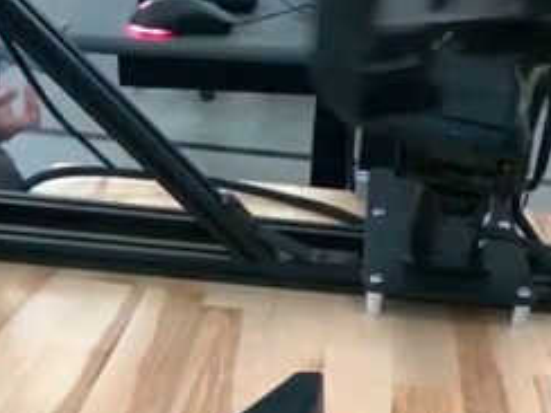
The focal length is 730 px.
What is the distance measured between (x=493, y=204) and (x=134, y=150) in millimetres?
268

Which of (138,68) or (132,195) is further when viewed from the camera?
(138,68)

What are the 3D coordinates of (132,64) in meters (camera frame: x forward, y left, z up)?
(0.898, 0.162, 0.163)

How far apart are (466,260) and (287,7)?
62.8cm

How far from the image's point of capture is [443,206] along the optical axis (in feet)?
1.653

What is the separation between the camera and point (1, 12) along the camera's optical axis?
487 millimetres

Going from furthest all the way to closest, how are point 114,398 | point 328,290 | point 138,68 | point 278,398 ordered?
1. point 138,68
2. point 328,290
3. point 114,398
4. point 278,398

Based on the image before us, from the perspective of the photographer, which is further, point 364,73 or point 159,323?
point 159,323

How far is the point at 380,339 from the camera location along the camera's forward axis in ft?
1.606

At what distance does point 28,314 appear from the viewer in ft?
1.661

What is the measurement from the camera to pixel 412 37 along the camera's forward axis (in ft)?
0.492

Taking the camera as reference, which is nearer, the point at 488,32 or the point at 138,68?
the point at 488,32

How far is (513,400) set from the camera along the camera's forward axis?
43.3 centimetres

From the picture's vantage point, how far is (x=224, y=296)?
531mm

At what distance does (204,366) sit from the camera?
45.9 cm

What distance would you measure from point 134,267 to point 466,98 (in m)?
0.268

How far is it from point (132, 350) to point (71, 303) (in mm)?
71

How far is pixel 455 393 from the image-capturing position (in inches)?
17.30

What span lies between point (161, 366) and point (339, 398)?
113 mm

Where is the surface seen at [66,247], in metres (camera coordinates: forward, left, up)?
(0.557, 0.150, -0.031)

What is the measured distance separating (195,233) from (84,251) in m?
0.081

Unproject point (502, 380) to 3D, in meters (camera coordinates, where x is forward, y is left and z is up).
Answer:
(0.452, -0.146, -0.112)

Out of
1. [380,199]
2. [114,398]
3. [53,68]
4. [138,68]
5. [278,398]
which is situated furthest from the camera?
[138,68]
